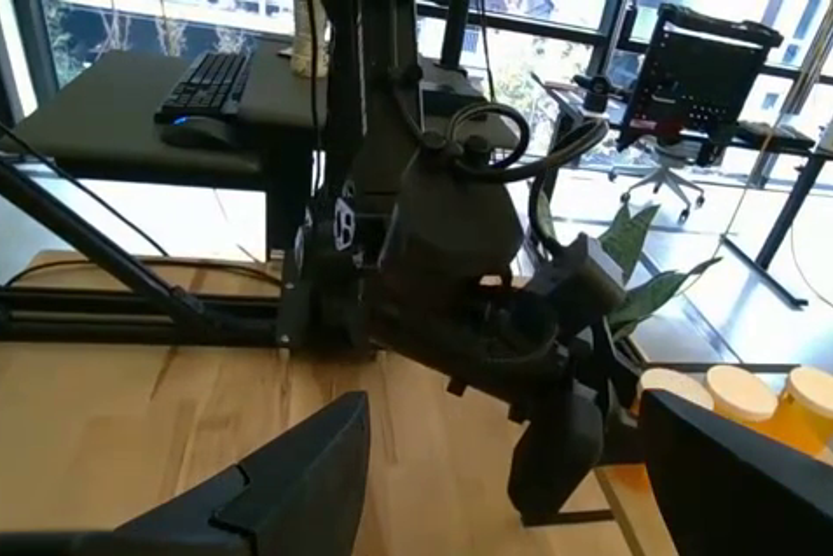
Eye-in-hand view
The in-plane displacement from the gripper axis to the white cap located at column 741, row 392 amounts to 167 millimetres to the right and 115 millimetres down.
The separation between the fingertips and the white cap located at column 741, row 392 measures 299 millimetres.
